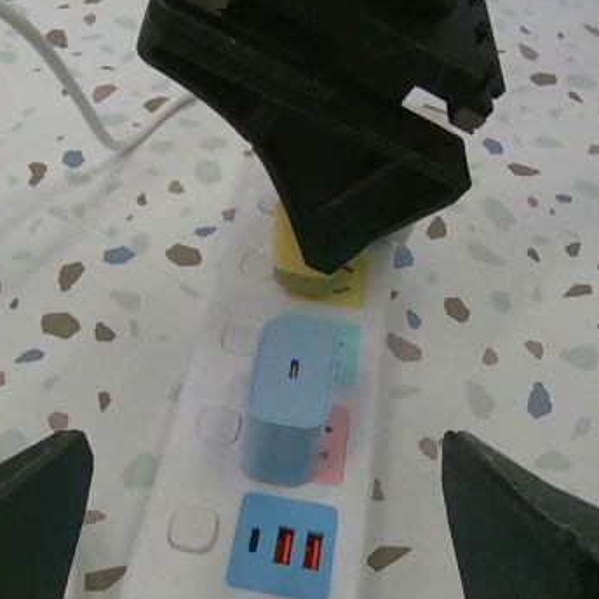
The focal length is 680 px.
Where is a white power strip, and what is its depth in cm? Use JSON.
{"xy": [180, 598], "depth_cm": 21.5}
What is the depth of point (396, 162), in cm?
20.7
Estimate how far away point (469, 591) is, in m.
0.13
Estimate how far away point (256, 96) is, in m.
0.18
